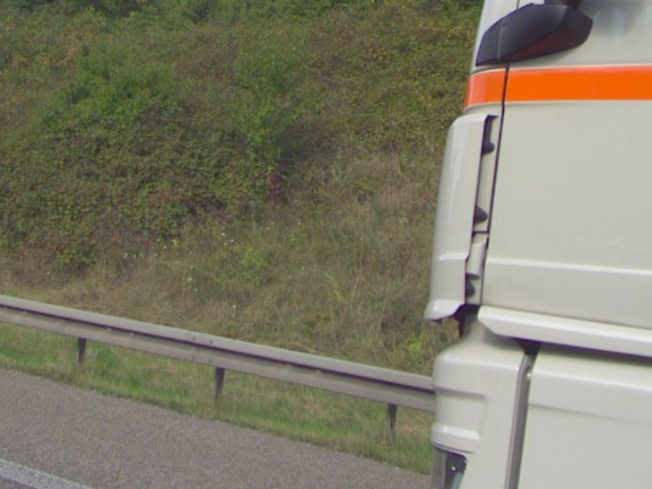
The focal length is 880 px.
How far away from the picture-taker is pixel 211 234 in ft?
52.1

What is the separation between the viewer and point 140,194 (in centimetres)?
1662

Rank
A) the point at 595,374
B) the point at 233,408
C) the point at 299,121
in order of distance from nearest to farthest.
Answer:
the point at 595,374 → the point at 233,408 → the point at 299,121

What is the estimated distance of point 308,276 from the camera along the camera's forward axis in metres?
14.1

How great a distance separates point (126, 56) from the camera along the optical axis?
63.6ft

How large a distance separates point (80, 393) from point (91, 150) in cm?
988

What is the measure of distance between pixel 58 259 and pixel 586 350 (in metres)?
14.3

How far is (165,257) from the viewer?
15.6m

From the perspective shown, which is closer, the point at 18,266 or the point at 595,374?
the point at 595,374

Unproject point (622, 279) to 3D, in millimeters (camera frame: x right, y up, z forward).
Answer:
(700, -80, 2187)

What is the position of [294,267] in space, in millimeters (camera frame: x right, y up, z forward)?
(-570, -382, 15100)

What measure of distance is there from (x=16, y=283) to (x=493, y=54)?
14.4 m

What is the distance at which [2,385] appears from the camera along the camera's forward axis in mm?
8484

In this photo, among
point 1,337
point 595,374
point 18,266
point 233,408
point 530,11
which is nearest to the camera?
point 595,374

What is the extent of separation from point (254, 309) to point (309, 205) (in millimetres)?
3741

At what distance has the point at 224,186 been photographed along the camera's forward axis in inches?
671

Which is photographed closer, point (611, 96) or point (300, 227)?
point (611, 96)

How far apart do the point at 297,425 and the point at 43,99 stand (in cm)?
1580

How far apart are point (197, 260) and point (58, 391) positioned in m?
6.89

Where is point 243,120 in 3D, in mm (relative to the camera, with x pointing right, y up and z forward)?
(-1580, 2228, 16534)

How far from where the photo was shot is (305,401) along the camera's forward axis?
457 inches

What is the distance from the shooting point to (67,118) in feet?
60.0

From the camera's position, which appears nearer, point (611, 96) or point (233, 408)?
point (611, 96)
